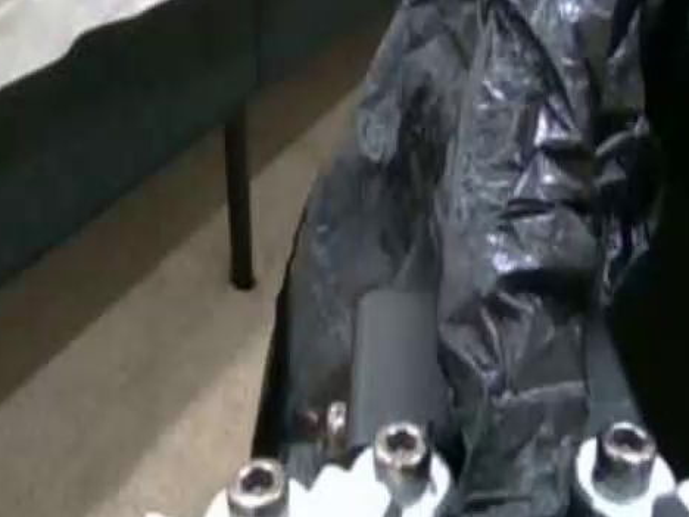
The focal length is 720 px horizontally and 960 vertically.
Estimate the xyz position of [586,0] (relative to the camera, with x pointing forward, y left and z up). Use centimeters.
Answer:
(11.6, -4.0, 3.2)

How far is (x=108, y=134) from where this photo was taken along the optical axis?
0.55 m

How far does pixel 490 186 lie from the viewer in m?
0.11

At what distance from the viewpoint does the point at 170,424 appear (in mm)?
698

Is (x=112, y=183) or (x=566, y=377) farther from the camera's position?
(x=112, y=183)

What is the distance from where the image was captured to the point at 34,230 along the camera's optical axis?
521mm

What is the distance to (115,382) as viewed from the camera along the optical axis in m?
0.73

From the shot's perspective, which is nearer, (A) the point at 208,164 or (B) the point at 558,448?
(B) the point at 558,448

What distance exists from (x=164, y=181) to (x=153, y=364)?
0.26 m

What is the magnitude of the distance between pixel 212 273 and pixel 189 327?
2.95 inches

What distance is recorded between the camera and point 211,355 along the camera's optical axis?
76.2 centimetres

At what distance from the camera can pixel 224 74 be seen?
655 mm

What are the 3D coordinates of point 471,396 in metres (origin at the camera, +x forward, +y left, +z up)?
(0.098, -0.018, -0.014)

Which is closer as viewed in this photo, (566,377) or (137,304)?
(566,377)

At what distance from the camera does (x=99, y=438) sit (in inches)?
26.89

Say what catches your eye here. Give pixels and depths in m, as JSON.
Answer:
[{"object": "black liner", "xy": [521, 193], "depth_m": 0.106}]

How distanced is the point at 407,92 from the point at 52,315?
711 mm

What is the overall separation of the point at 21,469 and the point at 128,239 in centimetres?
27.0
